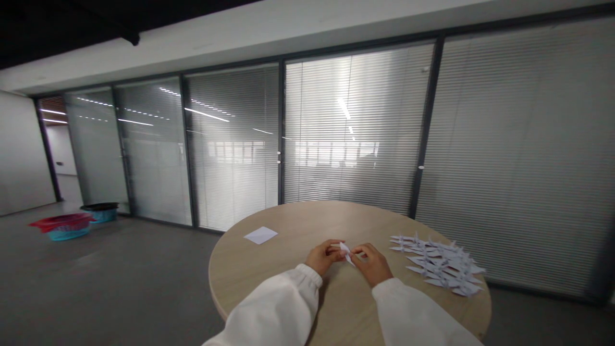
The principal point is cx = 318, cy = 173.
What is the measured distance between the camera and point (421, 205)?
3.789 ft

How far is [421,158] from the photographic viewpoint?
1.102 metres

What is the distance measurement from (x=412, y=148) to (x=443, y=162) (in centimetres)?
25.1

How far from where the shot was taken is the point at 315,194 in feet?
4.568

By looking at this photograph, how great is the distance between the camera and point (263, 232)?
0.588 metres

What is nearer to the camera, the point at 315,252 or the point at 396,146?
the point at 315,252

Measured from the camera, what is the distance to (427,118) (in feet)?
3.527

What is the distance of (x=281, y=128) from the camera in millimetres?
1309

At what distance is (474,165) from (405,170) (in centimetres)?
45.2

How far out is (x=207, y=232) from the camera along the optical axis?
6.574 ft

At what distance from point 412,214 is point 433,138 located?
75.5 centimetres

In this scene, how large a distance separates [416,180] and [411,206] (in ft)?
0.887

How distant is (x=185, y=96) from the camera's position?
1624mm

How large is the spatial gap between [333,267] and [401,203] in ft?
3.443

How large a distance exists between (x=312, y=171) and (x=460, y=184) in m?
1.089

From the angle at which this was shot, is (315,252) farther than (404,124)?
No

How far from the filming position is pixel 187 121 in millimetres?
1646

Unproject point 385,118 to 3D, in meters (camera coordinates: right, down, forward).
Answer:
(0.539, -0.585, 1.229)

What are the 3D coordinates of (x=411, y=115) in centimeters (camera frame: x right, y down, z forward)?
(68.3, -57.3, 113.0)

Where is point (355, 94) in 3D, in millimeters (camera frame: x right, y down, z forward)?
(296, -842, 1234)
